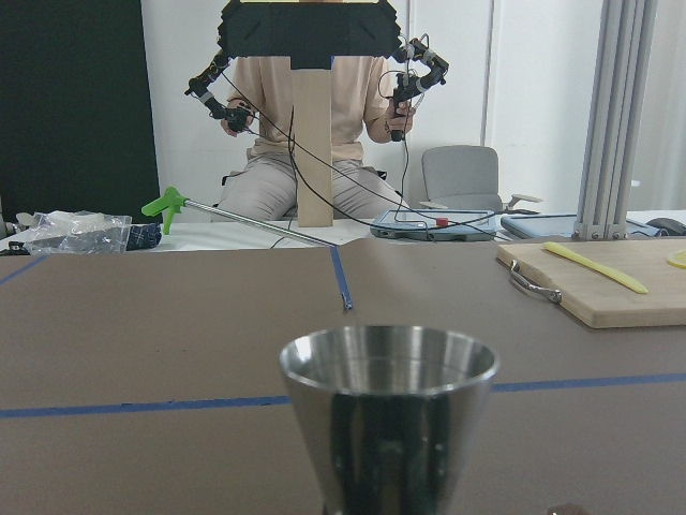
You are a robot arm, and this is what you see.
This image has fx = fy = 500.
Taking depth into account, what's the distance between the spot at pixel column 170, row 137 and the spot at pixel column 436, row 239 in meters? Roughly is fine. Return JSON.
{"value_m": 1.7}
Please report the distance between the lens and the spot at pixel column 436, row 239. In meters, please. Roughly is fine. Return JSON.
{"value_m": 1.2}
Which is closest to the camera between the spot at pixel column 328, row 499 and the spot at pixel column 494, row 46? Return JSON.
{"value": "spot at pixel column 328, row 499"}
